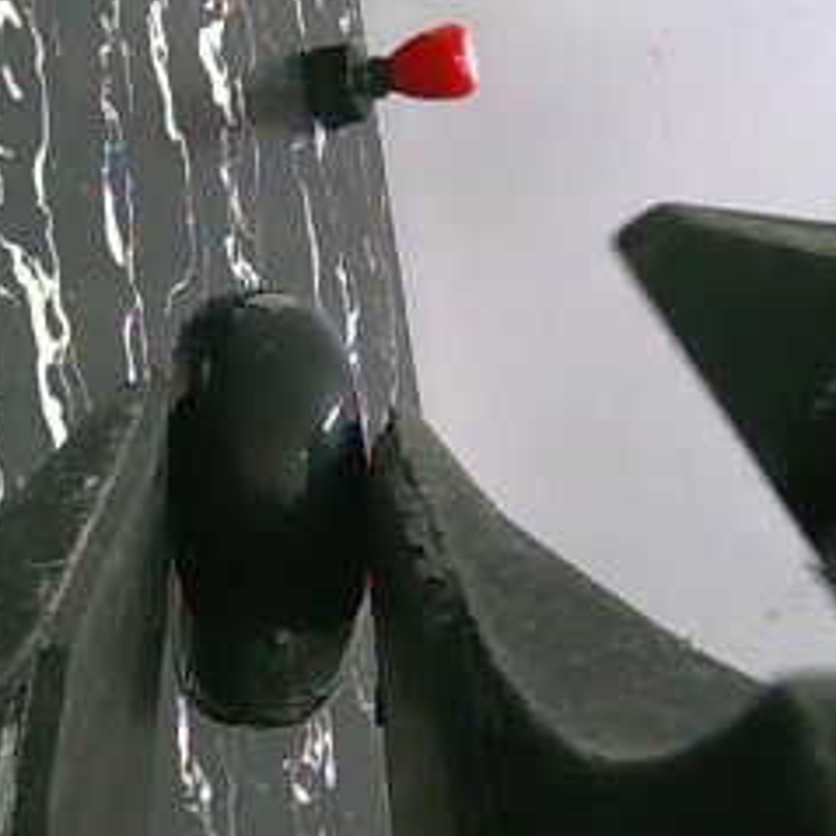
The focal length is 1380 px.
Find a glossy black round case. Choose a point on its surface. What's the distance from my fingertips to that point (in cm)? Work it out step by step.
Where the fingertips would meet: at (269, 435), depth ≈ 14.9 cm
Glossy black round case: at (267, 508), depth ≈ 13.4 cm
Forward = object depth − fingertip depth = 13.4 − 14.9 = -1.5 cm
Right of the fingertips ≈ 0.0 cm
Down from the fingertips ≈ 0.5 cm
Total distance = √(forward² + right² + down²) = √((-1.5)² + 0.0² + 0.5²) = 1.6 cm
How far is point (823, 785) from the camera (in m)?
0.033
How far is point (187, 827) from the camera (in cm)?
41.1
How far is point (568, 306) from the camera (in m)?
0.765
